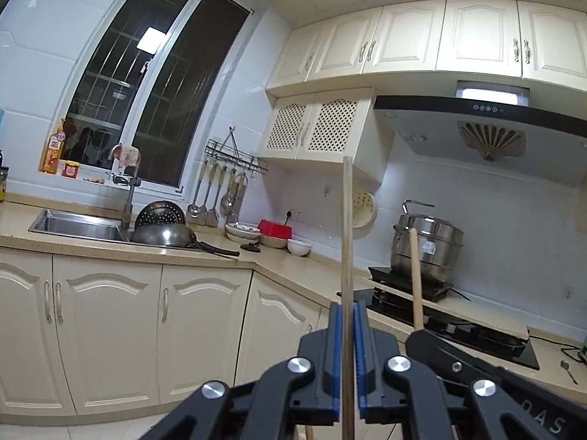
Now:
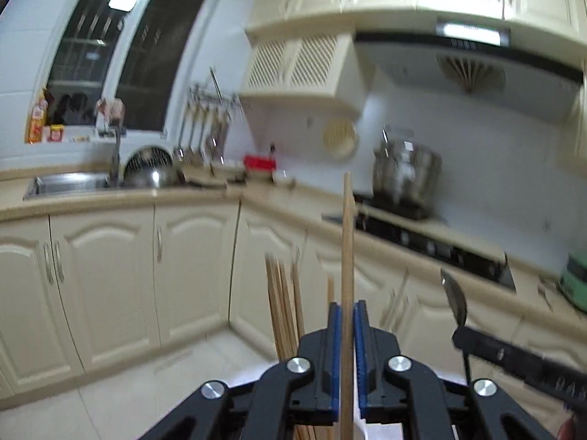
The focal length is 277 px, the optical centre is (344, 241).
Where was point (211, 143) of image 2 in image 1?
[226, 204]
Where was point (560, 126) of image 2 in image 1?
[580, 187]
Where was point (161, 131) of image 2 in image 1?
[176, 186]
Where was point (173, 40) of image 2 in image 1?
[194, 92]
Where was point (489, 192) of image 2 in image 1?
[510, 264]
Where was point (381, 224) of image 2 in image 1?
[399, 304]
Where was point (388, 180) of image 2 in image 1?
[407, 254]
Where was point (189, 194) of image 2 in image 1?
[199, 256]
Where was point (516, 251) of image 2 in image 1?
[538, 323]
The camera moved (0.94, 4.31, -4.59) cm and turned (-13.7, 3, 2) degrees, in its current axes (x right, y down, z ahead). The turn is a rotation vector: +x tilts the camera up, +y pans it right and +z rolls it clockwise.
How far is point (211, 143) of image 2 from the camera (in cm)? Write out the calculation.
In image 1: (226, 204)
Lens distortion: too large to triangulate
Depth by eye ≈ 149.6 cm
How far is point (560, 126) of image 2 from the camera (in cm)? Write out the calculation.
In image 1: (580, 187)
Lens distortion: too large to triangulate
Depth by eye ≈ 95.3 cm
